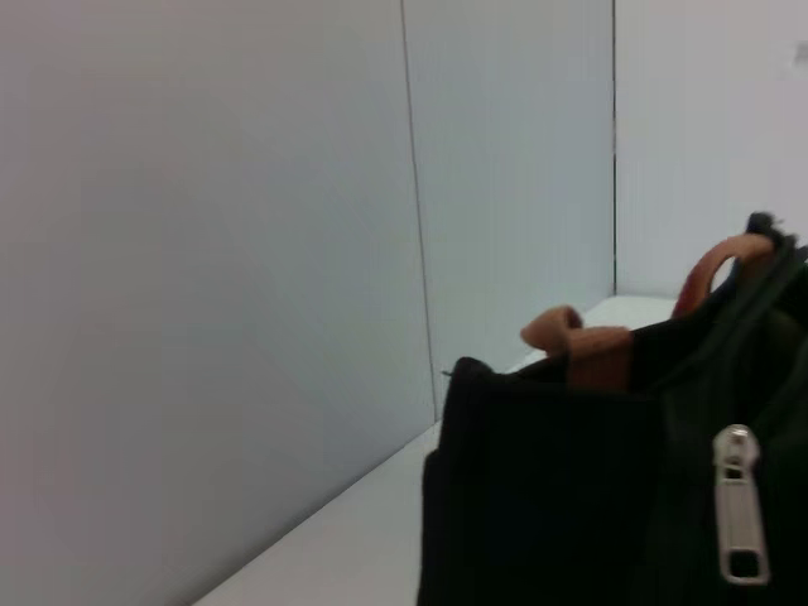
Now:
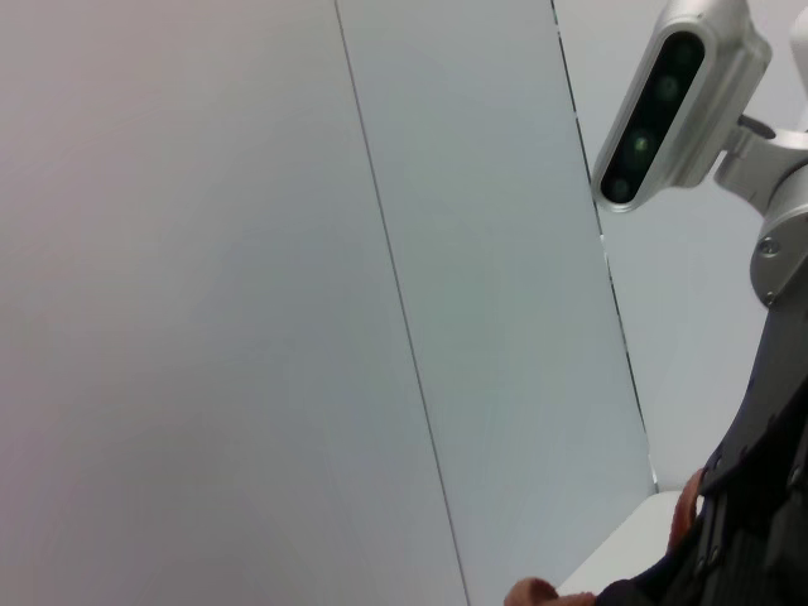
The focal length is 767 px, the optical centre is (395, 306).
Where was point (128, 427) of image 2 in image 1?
[108, 131]
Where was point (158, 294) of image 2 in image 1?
out of view
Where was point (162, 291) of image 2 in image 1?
out of view
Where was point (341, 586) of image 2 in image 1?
[315, 334]
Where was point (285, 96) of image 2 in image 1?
out of view
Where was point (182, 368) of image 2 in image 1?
[169, 77]
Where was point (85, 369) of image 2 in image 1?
[62, 55]
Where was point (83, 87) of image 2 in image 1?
out of view
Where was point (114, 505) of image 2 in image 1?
[91, 213]
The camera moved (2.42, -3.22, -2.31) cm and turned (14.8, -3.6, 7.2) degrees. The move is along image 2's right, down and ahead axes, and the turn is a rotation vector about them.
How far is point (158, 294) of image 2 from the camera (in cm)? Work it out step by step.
Same point in image 1: out of view, so can't triangulate
Depth ≈ 42.2 cm
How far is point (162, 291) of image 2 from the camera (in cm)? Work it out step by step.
Same point in image 1: out of view, so can't triangulate
Depth ≈ 42.5 cm
